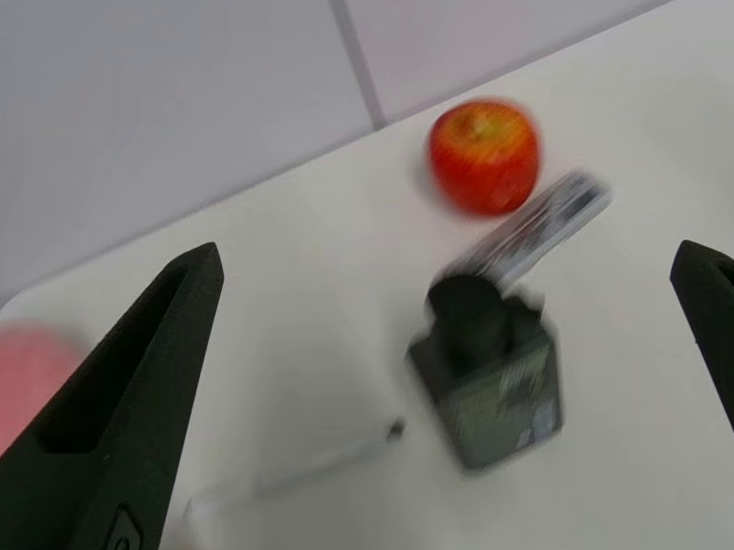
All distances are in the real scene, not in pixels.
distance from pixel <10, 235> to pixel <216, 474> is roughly 0.280 m
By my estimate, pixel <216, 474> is 0.383 m from the camera.
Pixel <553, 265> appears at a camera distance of 0.404 m.
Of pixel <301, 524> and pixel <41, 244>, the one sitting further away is pixel <41, 244>.
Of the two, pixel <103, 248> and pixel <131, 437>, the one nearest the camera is pixel <131, 437>.
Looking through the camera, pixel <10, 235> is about 0.509 m away.
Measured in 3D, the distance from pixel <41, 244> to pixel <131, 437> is 0.507 m.
